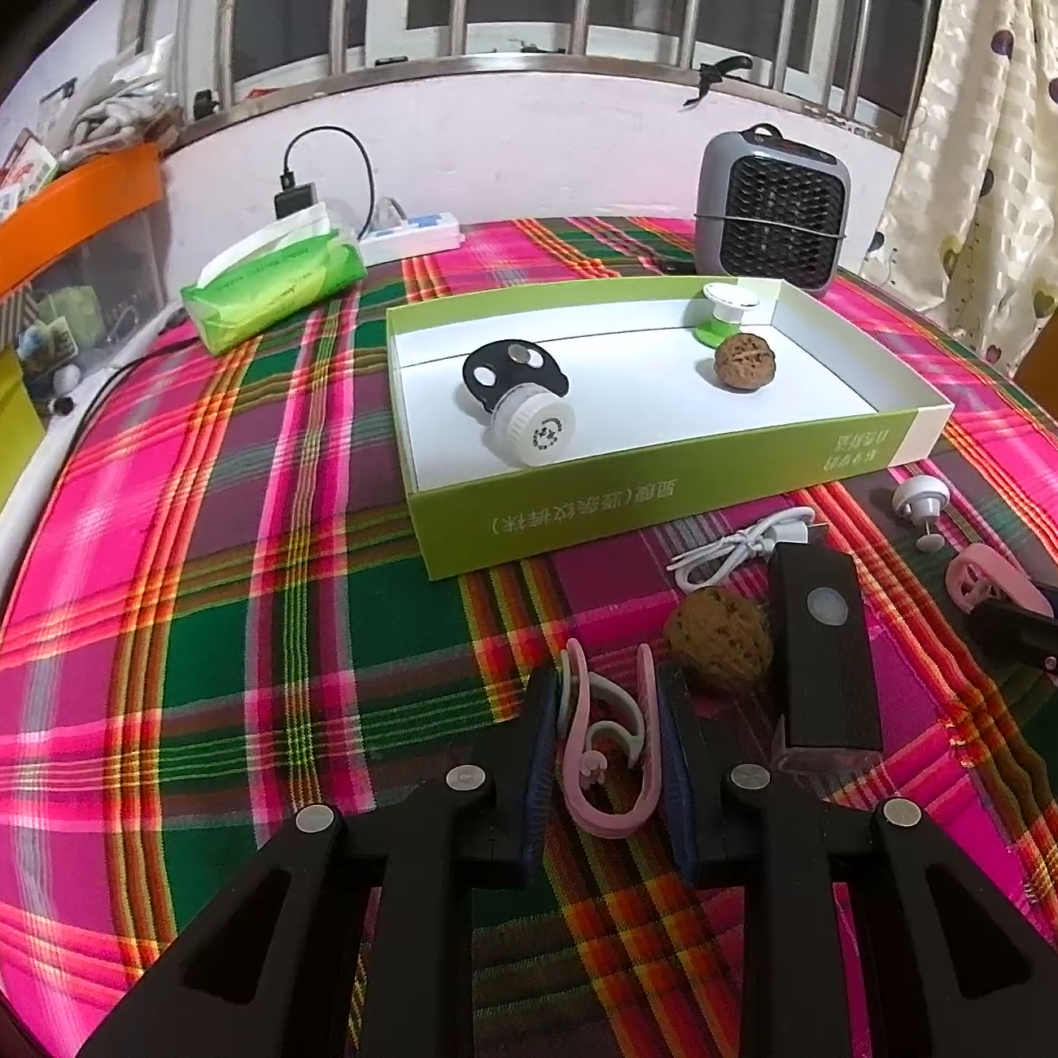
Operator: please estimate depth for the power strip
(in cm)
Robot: 36.0
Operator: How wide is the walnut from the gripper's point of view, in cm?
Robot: 2.7
